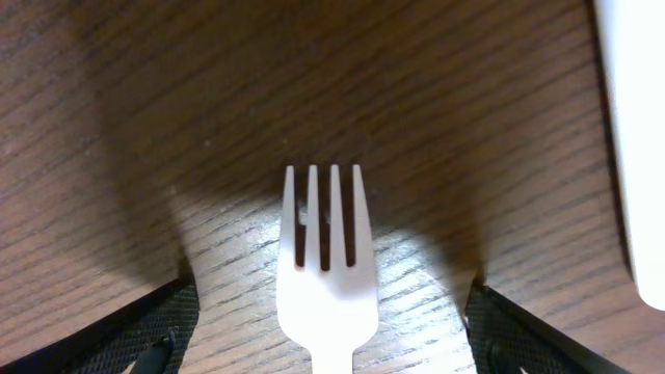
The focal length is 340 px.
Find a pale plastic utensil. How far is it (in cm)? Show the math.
Pixel: (326, 299)
Endpoints: (277, 269), (375, 269)
Size in the image = 375 - 277 = 98 px
Real size ≈ 2.5 cm
Distance from the camera = focal length * real size / size in the image = 340 * 2.5 / 98 = 8.7 cm
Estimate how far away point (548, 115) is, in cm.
7.4
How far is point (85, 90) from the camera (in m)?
0.073
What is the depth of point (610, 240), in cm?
8.7
